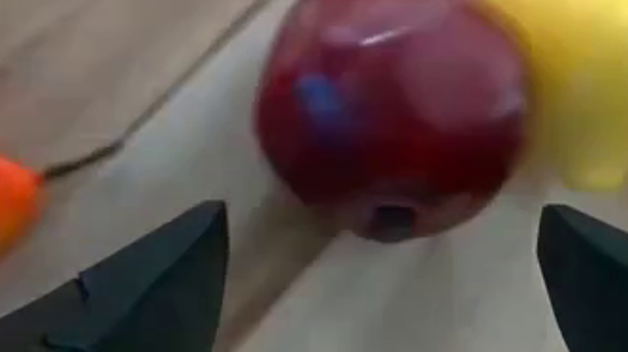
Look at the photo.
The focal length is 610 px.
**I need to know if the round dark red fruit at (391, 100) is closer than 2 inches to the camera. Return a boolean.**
False

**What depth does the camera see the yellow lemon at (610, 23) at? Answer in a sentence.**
It's roughly 4.2 inches from the lens.

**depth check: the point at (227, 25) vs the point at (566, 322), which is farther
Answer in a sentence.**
My answer is the point at (227, 25).

